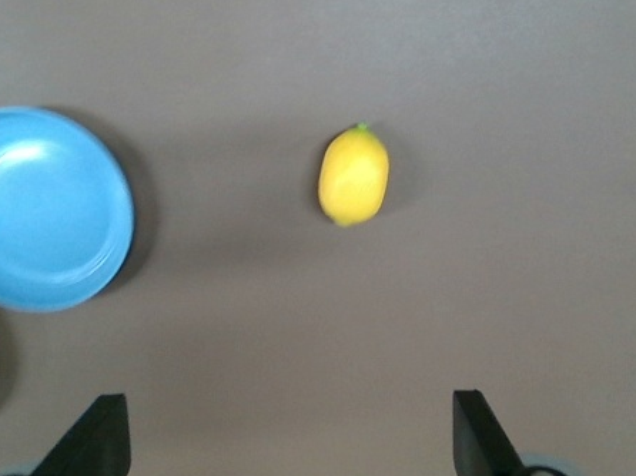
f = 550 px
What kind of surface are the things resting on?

They are on a plain, smooth grey-brown surface.

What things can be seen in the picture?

A blue plate, a yellow lemon and two dark gripper fingers.

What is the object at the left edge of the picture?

A blue plate

Find the distance between point [340, 191] and the camera. Report lengths in cm.

48.8

Compute the depth of point [350, 204] in camera coordinates. Report lengths in cm.

49.0

What's the distance from my viewpoint to the blue plate seen at [30, 210], in cm?

55.0

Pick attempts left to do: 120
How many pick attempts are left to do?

120 pick attempts

